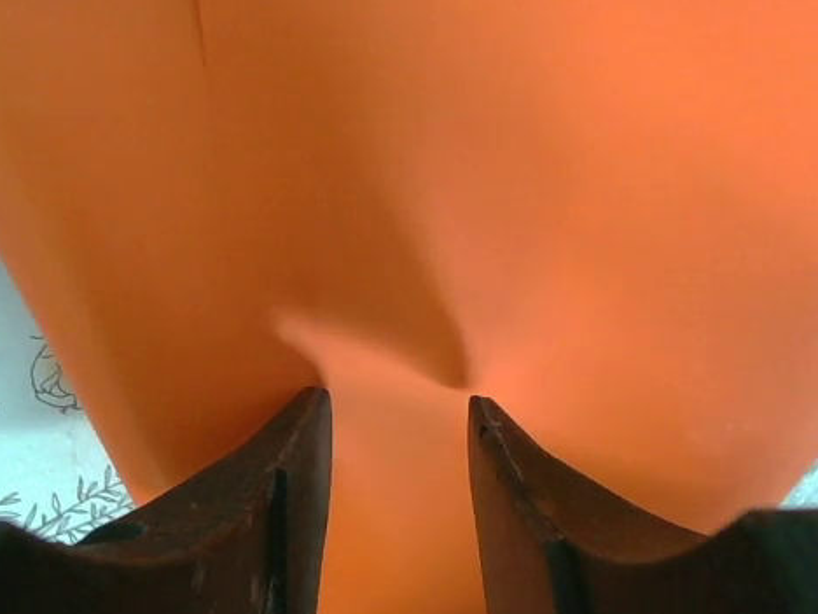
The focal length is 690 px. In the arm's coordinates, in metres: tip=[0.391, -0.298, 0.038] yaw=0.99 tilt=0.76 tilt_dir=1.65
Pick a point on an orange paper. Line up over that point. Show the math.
Orange paper: pixel (598, 165)
Going straight down, the gripper lands at: (383, 396)
Offset right in the image: about 0.043 m
Offset up in the image: about 0.049 m
Image right, in the arm's axes = (cos(yaw), sin(yaw)) = (cos(0.99), sin(0.99)) = (0.549, 0.836)
Image up, in the arm's axes = (-sin(yaw), cos(yaw)) = (-0.836, 0.549)
Move = offset right * image right + offset up * image up = 0.043 * (0.549, 0.836) + 0.049 * (-0.836, 0.549) = (-0.017, 0.063) m
Target = tip + move = (0.391, -0.298) + (-0.017, 0.063) = (0.374, -0.235) m
Distance to move = sqrt((-0.017)^2 + 0.063^2) = 0.065 m
Already lined up (within 0.02 m)? 0.065 >= 0.02, so no
